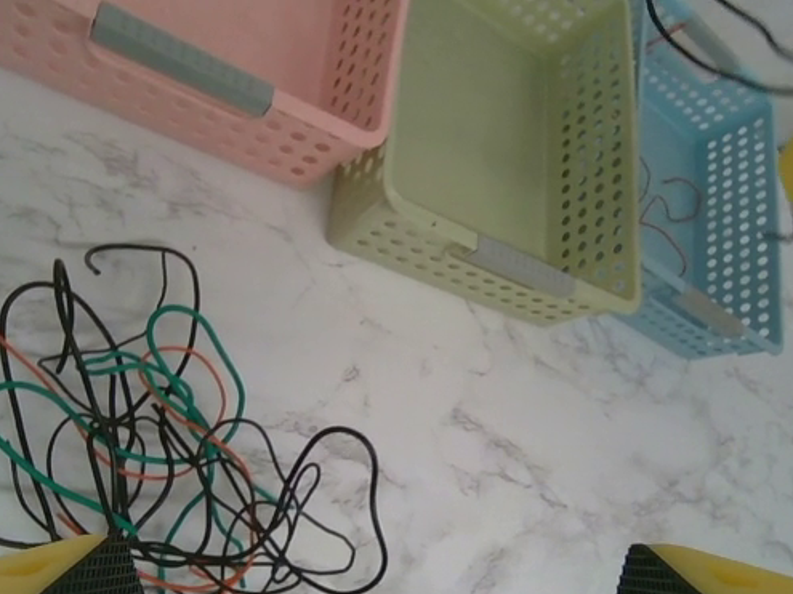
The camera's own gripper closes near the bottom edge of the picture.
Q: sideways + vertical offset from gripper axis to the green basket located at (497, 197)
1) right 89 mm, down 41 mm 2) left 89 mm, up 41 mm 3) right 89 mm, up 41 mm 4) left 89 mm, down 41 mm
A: 1) right 89 mm, down 41 mm
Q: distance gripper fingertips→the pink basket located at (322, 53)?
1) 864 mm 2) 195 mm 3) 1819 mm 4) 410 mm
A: 4) 410 mm
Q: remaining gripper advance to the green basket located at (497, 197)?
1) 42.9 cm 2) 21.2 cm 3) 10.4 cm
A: 1) 42.9 cm
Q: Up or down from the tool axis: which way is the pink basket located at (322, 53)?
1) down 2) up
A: 2) up
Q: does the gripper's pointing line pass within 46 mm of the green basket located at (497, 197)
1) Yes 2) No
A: 2) No
